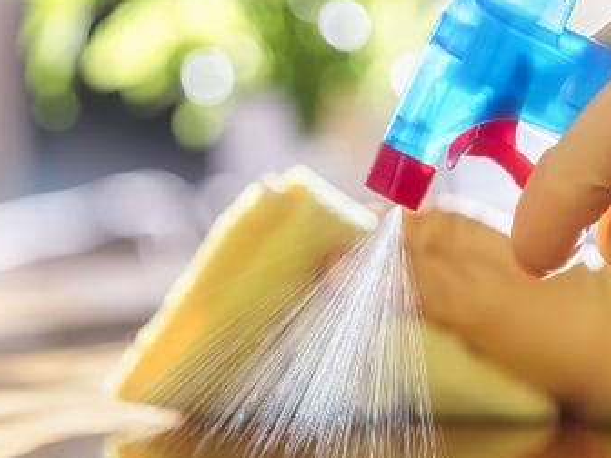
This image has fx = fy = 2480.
object width the red trigger (millimetres) = 14
the spray nozzle tip est. width (millimetres) = 21
the red trigger located at (493, 148)–the yellow cleaning cloth located at (271, 273) distance (millimetres) = 152
